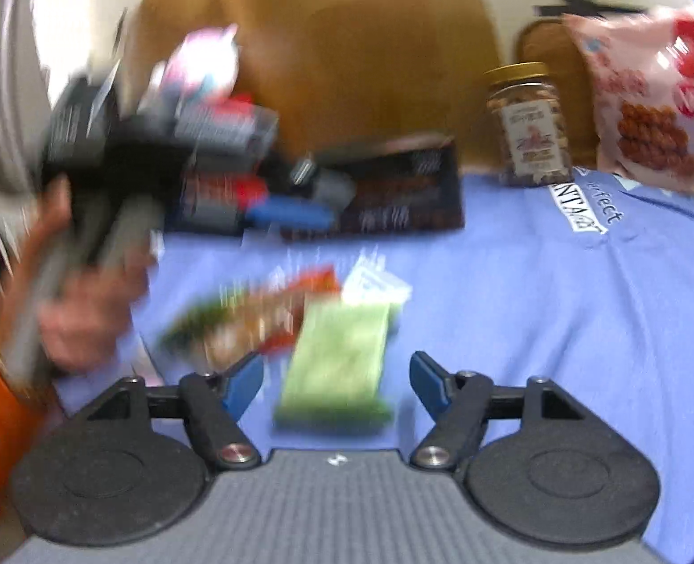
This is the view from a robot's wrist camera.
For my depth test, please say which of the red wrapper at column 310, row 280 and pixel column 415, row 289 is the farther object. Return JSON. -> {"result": "red wrapper at column 310, row 280"}
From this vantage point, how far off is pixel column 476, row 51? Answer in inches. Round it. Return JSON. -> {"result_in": 14}
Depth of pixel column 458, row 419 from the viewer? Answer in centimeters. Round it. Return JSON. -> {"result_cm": 7}
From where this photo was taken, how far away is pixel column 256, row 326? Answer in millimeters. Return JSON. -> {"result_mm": 217}
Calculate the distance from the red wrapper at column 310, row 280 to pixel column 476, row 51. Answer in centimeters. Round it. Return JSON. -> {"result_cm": 41}
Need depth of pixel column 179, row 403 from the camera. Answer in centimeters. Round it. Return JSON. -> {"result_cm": 8}
